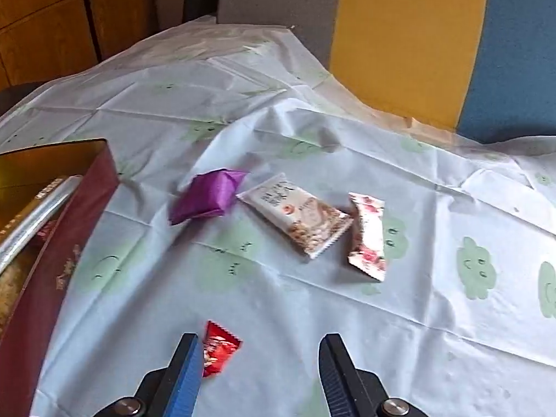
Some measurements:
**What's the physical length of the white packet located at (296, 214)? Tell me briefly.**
around 3.3 inches

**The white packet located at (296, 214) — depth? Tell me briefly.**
I'd say 10.9 inches.

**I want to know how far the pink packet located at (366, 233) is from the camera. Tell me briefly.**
Maybe 10.4 inches.

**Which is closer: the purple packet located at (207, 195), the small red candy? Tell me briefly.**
The small red candy is the nearer one.

